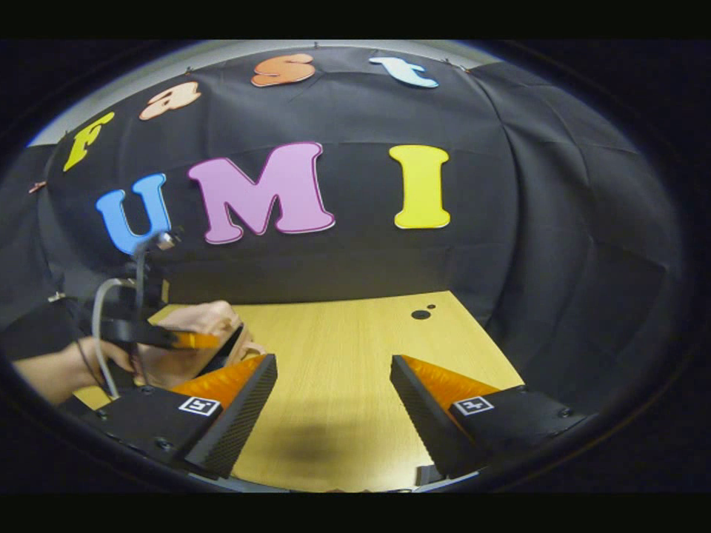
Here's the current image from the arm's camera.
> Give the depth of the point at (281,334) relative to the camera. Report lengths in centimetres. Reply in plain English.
From the viewpoint of this photo, the point at (281,334) is 55.7 cm away.
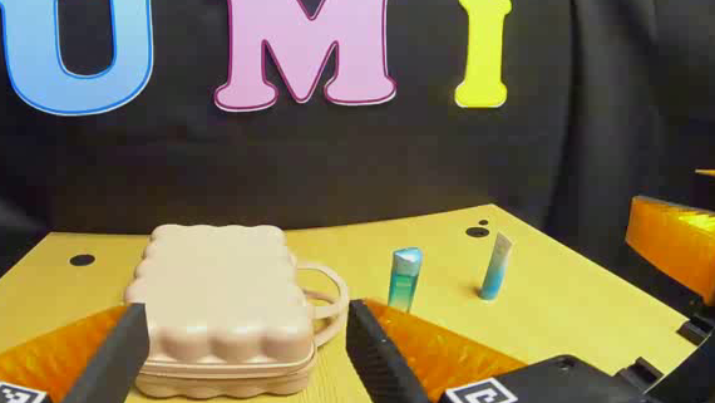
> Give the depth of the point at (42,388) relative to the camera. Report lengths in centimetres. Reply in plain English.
From the viewpoint of this photo, the point at (42,388) is 7.4 cm away.
